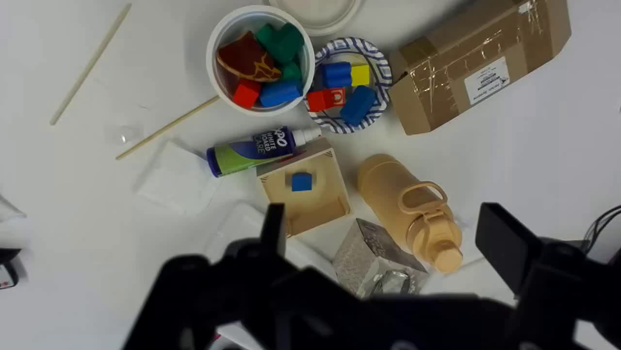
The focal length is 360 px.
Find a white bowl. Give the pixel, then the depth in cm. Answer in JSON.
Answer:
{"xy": [210, 61], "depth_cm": 50.2}

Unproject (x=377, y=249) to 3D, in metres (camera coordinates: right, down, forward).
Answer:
(0.111, 0.124, 0.604)

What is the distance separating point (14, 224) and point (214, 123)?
0.378 metres

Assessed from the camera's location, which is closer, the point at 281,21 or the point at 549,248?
the point at 549,248

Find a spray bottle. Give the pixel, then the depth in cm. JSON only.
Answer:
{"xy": [250, 151], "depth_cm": 57.4}

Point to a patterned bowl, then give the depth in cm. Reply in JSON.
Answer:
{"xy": [385, 80], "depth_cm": 58.5}

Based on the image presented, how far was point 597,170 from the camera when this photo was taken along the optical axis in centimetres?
77.6

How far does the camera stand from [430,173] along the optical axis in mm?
708

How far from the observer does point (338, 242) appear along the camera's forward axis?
732 millimetres

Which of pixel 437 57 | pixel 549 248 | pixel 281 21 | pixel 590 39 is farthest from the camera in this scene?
pixel 590 39

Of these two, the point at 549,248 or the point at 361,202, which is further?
the point at 361,202

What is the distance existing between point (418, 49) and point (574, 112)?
385 millimetres

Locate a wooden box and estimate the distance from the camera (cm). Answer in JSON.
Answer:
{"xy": [315, 207], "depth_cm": 68.7}

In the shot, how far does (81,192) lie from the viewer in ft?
1.961

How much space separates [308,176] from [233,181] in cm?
13.6

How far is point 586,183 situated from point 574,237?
143 millimetres

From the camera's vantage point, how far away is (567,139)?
73.2cm

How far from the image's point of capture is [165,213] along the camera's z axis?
2.093ft

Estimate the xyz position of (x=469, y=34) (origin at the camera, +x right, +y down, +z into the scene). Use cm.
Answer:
(24.8, -22.4, 56.3)

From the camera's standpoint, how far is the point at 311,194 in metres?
0.675

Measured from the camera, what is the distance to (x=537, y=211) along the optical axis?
79.2 cm
